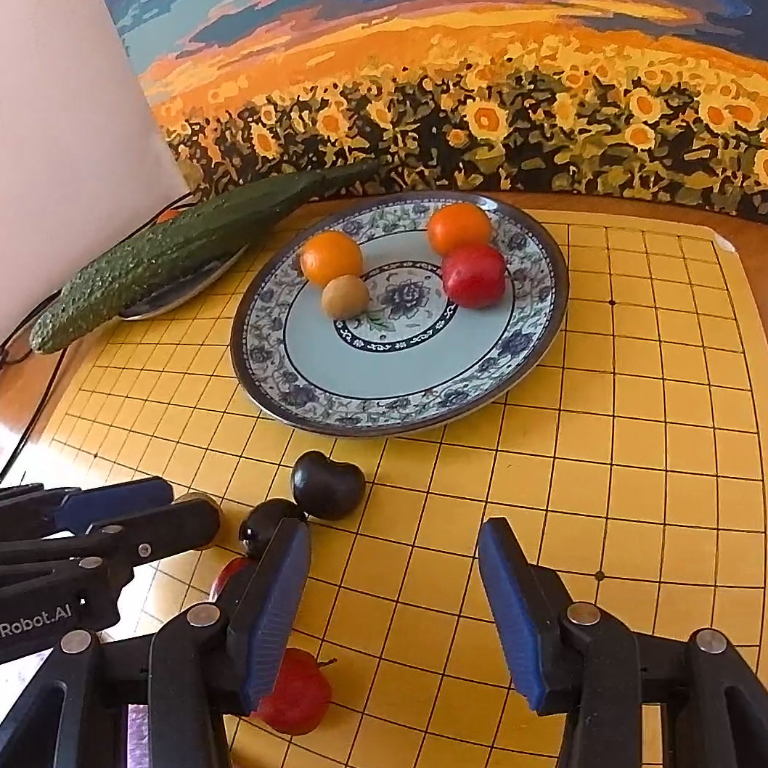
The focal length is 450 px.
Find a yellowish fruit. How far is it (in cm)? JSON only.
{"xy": [345, 298], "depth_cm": 21.7}
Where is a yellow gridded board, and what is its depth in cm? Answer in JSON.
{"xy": [635, 465], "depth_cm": 15.8}
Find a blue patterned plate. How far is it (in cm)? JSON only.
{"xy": [409, 364], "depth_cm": 20.5}
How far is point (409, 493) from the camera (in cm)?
17.7
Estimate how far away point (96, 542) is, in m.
0.111
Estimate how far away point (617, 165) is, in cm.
23.4
